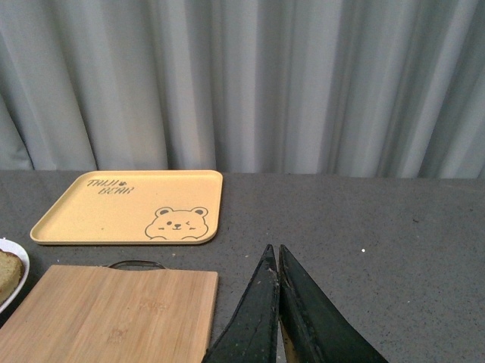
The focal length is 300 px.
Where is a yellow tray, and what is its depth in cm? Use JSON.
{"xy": [167, 207], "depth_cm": 57.9}
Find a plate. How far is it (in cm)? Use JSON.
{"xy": [9, 246], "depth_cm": 44.3}
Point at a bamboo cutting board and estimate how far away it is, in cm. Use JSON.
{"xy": [85, 314], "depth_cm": 36.5}
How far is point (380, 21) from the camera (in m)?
0.536
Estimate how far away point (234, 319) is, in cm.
6.7
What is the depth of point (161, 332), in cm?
33.7
